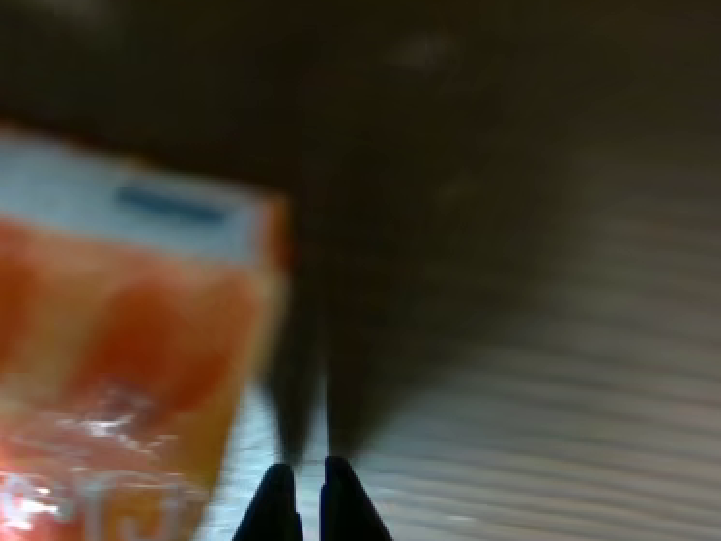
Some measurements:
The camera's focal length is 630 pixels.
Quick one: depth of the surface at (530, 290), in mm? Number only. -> 92
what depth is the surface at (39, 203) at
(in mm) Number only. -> 74
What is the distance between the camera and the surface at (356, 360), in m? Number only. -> 0.095
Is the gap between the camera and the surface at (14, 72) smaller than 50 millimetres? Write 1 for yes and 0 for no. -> 0
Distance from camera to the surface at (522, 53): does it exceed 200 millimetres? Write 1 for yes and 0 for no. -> 0
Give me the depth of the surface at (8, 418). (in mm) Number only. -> 78
